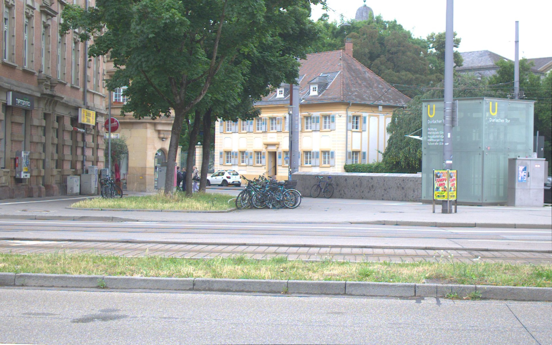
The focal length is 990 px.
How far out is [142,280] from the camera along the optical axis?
1055 cm

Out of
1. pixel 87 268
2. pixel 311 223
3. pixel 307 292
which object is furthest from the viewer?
pixel 311 223

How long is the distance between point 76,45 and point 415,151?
39719mm

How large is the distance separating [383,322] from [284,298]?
1.61 m

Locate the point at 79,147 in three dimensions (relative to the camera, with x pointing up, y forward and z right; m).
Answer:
(1.03, 46.02, -9.08)

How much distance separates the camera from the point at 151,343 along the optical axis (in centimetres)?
787

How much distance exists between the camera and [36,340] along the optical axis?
312 inches

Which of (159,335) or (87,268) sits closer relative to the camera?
(159,335)

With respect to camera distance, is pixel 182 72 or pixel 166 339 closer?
pixel 166 339

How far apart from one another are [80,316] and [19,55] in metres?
29.7

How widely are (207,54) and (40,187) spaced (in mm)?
9744

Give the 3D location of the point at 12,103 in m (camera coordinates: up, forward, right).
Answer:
(2.40, 36.11, -9.60)

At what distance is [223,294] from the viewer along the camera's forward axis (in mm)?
10372

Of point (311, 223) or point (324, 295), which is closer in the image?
point (324, 295)

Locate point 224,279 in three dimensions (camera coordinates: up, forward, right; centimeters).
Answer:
(-120, 1078, -54)

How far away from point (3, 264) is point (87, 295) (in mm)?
2115

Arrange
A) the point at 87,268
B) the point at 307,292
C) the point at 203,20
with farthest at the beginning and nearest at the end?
1. the point at 203,20
2. the point at 87,268
3. the point at 307,292

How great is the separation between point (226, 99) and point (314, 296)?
1104 inches

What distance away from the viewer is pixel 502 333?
8372 mm

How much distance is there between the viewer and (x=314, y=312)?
9338 millimetres

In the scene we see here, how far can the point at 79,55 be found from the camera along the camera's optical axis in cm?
4557

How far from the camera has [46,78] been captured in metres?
40.3

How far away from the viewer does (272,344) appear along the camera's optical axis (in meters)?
7.77
